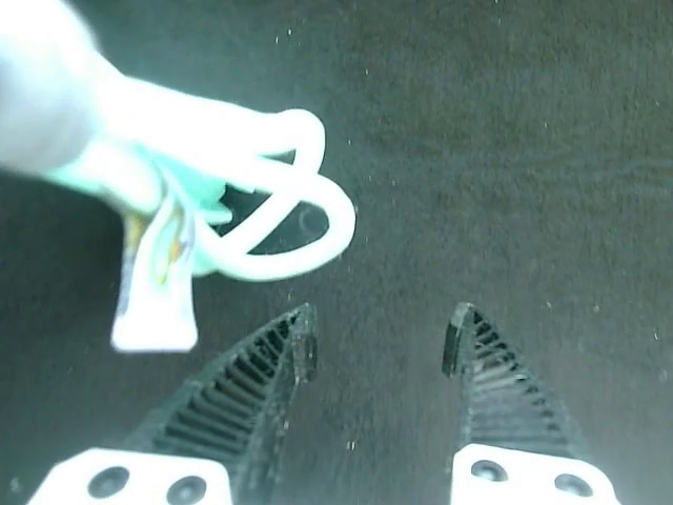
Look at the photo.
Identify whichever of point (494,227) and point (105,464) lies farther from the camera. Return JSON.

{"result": "point (494,227)"}

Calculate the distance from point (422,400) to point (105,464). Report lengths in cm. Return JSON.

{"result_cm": 13.8}

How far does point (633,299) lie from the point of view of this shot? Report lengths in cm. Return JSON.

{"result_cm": 20.0}

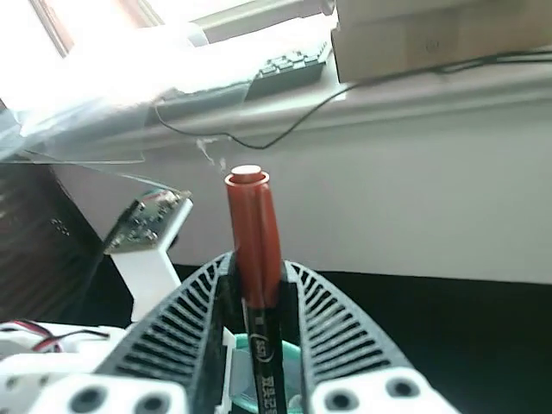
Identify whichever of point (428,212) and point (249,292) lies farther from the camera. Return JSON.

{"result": "point (428,212)"}

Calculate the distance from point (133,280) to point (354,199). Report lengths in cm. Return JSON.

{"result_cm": 30.2}

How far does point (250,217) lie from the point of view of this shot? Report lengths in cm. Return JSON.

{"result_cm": 11.6}

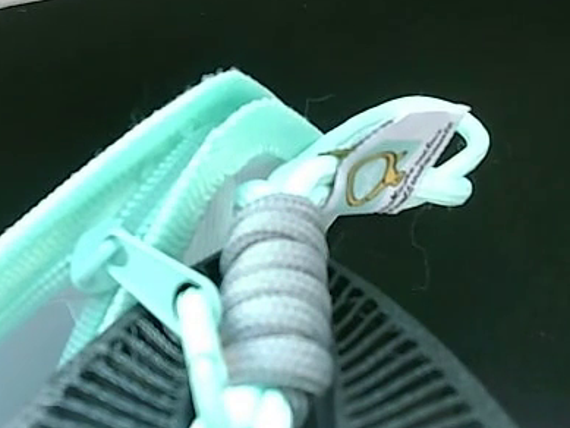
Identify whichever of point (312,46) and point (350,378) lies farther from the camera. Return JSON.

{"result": "point (312,46)"}

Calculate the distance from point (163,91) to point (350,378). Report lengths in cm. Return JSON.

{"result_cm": 30.4}

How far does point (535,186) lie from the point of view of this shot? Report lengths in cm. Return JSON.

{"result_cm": 28.0}

